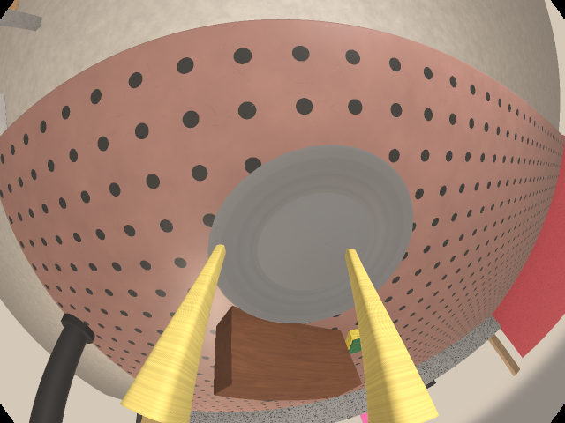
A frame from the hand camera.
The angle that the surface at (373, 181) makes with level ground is 24 degrees.
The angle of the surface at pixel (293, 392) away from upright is 88 degrees.
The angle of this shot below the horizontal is 62 degrees.
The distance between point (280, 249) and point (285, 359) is 6.0 inches.
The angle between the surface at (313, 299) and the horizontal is 20 degrees.
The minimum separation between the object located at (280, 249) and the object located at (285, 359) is 0.6 inches.
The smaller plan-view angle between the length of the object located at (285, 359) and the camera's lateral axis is 33 degrees.
